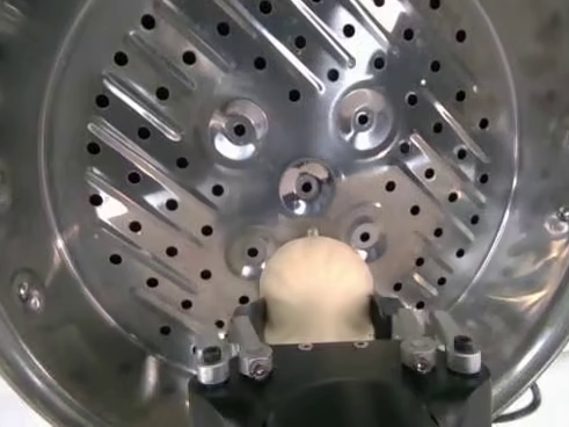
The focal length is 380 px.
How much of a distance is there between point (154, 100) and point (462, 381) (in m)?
0.19

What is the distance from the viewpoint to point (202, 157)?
0.22 meters

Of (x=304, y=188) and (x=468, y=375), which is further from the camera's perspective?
(x=304, y=188)

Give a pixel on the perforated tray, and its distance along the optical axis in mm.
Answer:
(159, 174), 217 mm

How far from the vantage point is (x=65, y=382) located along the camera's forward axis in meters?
0.17

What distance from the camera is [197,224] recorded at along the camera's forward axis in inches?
8.99

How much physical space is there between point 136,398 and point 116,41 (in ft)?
0.60

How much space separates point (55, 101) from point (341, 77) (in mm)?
149

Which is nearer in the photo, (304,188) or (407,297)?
(304,188)

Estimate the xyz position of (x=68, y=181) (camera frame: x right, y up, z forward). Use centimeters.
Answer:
(-11.5, 1.7, 20.8)

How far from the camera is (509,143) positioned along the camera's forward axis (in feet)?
0.78

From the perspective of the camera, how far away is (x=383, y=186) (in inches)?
9.37

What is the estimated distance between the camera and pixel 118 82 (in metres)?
0.20

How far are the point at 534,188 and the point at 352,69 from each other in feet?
0.44

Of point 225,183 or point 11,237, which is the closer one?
point 11,237

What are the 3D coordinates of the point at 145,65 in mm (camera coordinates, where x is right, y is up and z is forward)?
(-71, 76, 199)

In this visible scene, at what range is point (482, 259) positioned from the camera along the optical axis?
259 mm

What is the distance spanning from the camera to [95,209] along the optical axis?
0.22 meters
